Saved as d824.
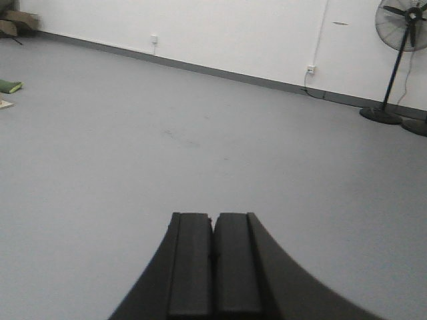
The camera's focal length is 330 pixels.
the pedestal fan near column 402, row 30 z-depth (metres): 3.21
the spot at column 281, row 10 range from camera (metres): 3.71
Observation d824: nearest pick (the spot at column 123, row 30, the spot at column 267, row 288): spot at column 267, row 288
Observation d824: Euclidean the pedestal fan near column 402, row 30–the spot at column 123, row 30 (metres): 3.47
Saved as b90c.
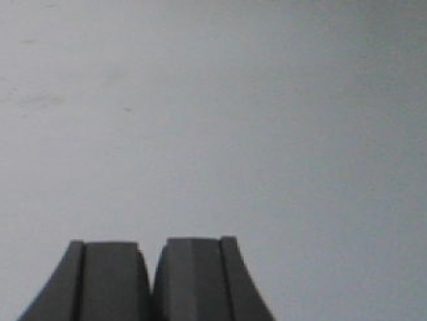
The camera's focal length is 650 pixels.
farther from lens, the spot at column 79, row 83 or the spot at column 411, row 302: spot at column 79, row 83
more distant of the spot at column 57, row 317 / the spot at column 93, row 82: spot at column 93, row 82
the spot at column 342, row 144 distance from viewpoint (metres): 1.94
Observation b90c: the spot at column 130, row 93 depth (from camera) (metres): 2.19
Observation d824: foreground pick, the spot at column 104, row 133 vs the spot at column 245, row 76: spot at column 104, row 133
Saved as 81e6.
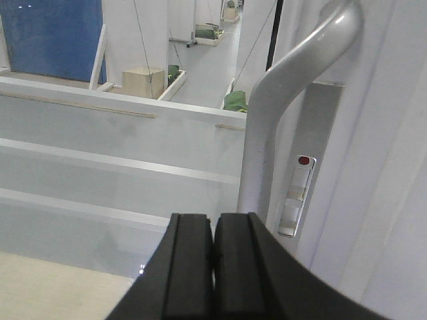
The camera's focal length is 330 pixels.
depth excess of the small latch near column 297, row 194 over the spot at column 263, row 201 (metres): 0.05
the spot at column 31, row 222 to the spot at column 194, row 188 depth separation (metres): 0.06
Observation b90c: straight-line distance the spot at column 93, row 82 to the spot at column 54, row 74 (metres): 0.16
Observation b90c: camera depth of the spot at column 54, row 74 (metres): 2.30
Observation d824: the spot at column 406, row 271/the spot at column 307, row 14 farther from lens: spot at column 307, row 14
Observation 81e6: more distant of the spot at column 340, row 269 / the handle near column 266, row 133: spot at column 340, row 269
